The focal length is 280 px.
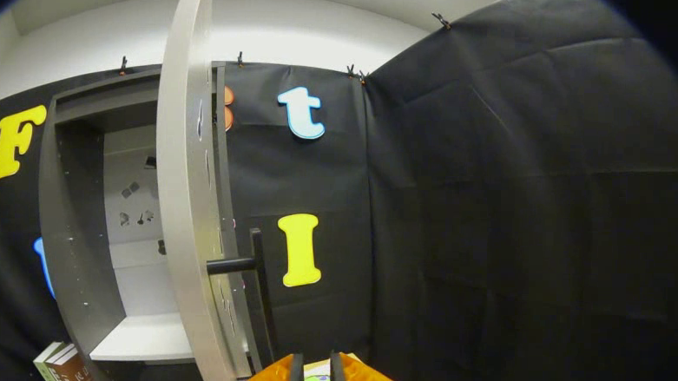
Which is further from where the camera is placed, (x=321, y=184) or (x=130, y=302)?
(x=321, y=184)

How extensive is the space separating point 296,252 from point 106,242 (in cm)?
69.7

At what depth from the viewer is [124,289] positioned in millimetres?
570

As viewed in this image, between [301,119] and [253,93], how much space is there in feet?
0.766

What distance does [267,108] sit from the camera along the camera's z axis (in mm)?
1086

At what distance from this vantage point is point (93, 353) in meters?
0.316

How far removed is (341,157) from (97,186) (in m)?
0.918

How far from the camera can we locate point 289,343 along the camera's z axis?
1014 mm

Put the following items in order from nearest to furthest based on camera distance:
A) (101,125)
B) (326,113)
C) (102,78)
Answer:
(101,125)
(102,78)
(326,113)

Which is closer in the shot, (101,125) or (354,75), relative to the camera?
(101,125)

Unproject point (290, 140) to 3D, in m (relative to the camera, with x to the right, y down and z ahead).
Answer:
(-0.189, -0.235, 1.116)

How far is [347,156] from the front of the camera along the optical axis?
121.8 cm

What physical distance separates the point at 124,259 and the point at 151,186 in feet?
0.799

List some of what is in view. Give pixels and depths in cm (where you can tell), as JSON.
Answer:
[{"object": "grey cabinet", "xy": [76, 259], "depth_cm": 39.7}, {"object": "pale shelf", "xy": [146, 340], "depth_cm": 42.5}, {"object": "dark bar handle", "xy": [259, 285]}]

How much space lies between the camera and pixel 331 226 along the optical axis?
45.28 inches

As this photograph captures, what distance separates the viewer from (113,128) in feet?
1.841

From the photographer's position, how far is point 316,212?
44.41 inches

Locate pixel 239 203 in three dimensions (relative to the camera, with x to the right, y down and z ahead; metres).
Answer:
(-0.361, 0.047, 0.989)
